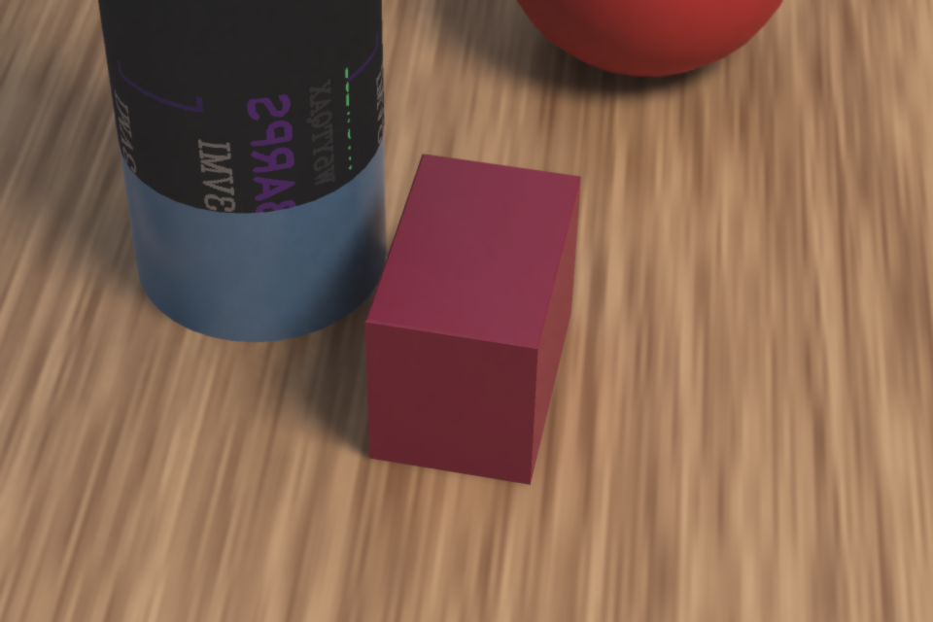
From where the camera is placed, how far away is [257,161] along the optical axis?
0.419m

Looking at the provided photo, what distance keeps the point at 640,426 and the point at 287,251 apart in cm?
8.7

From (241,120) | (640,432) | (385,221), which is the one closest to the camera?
(241,120)

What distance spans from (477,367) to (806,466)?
80mm

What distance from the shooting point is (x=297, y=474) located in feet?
1.406

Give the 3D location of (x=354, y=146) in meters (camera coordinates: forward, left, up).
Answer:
(0.431, 0.024, 0.036)

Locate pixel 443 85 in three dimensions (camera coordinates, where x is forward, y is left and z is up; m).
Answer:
(0.525, 0.006, 0.060)

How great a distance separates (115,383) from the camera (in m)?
0.447

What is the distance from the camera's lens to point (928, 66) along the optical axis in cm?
53.4

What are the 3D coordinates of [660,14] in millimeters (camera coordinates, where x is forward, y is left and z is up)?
(487, -48, 73)

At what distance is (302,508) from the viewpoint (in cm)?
42.2

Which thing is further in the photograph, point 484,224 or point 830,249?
point 830,249

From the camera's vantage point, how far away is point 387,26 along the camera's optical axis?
54.3 centimetres

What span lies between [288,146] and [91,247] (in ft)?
0.272

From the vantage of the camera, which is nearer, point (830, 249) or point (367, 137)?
point (367, 137)

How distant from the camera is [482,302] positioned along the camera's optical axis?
406mm

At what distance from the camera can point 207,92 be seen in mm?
405

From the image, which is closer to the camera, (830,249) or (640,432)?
(640,432)

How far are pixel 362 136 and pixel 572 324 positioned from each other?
0.069 m

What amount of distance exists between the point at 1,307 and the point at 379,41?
113 mm

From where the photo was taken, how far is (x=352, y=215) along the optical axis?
444 millimetres

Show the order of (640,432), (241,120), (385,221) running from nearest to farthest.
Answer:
1. (241,120)
2. (640,432)
3. (385,221)
